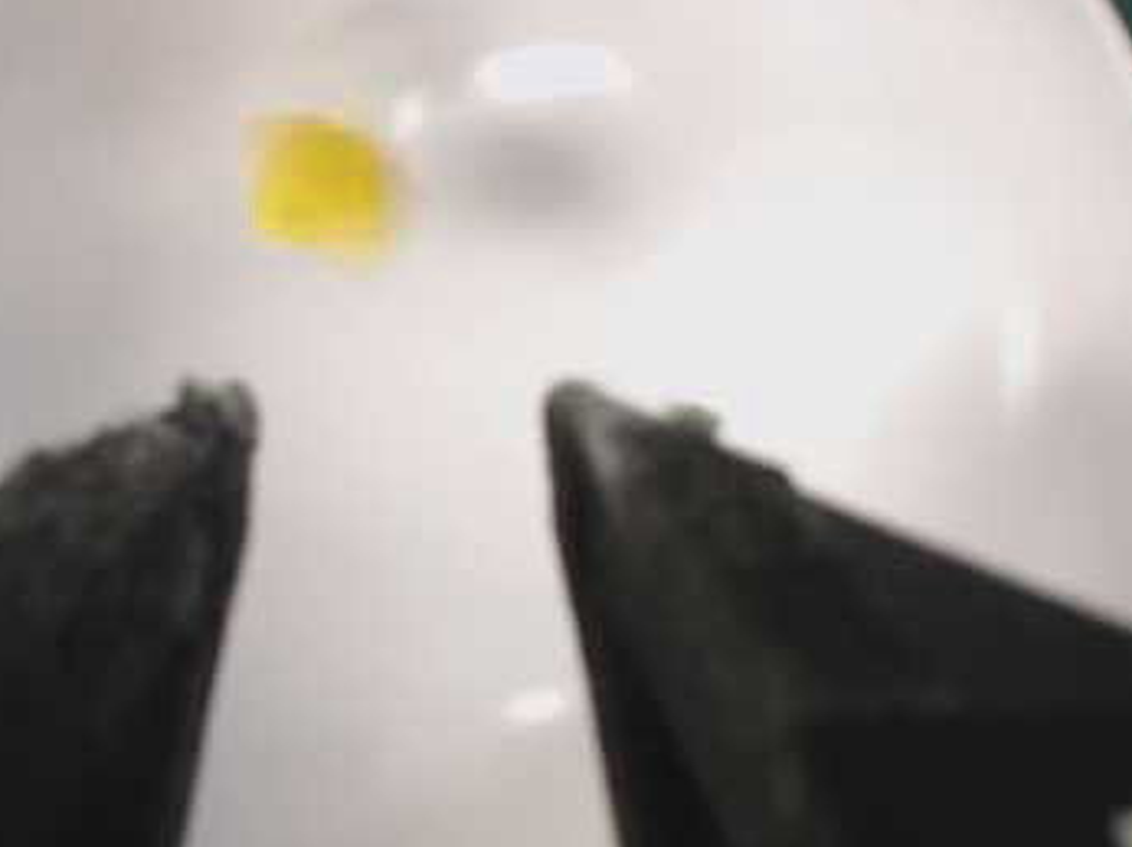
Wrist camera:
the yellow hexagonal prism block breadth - 2 centimetres
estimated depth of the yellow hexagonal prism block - 27 centimetres
